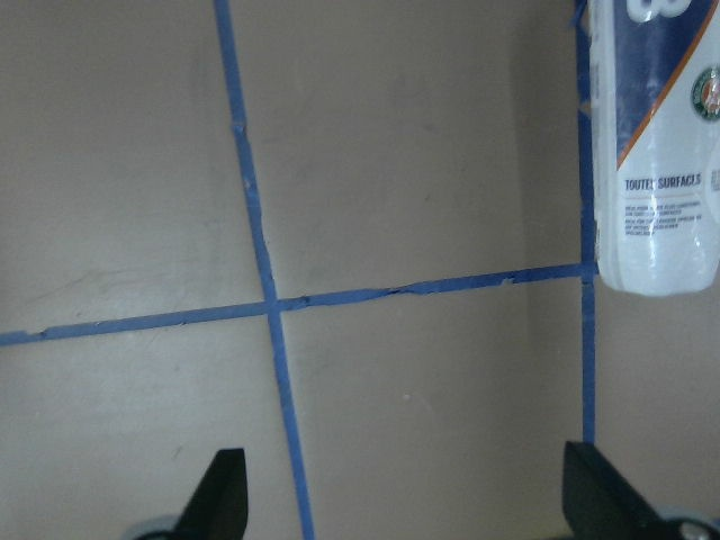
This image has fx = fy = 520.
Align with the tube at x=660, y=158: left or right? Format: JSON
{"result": "right"}
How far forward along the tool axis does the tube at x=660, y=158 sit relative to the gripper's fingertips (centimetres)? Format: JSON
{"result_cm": 15.5}
